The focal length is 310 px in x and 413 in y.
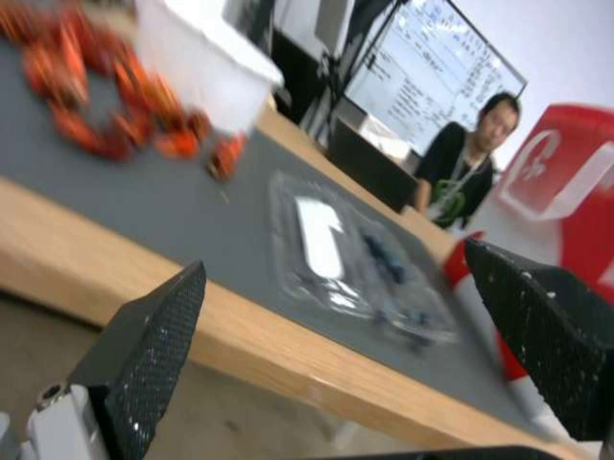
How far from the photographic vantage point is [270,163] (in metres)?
0.494

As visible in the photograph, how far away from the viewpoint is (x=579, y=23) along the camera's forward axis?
2525 mm

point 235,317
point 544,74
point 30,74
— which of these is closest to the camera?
point 235,317

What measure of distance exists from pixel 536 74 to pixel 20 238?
11.285 ft

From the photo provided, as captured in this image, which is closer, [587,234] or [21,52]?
[21,52]

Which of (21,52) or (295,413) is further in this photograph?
(295,413)

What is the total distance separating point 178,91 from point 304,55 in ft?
7.634

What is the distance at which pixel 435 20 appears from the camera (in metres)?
2.545

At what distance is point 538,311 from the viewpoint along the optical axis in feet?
0.272

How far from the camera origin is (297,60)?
100.28 inches

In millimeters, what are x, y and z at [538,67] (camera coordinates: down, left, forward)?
(-1073, -1983, 2643)

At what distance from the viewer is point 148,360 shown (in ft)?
0.256

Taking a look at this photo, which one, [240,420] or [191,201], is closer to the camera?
[191,201]

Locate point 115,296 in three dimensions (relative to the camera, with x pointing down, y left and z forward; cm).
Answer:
(2.7, 11.1, 18.3)

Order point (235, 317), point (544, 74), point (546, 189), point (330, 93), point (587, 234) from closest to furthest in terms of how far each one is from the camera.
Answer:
point (235, 317)
point (587, 234)
point (546, 189)
point (330, 93)
point (544, 74)

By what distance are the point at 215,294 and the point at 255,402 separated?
3.359 feet

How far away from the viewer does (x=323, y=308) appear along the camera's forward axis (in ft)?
0.977

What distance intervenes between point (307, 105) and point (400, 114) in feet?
2.877

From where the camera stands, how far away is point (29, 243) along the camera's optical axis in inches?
6.84

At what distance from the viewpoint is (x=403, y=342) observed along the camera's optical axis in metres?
0.344

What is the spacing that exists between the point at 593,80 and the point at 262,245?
3.563m

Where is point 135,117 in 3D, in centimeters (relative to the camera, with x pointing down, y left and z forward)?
(-8.1, 15.6, 28.7)
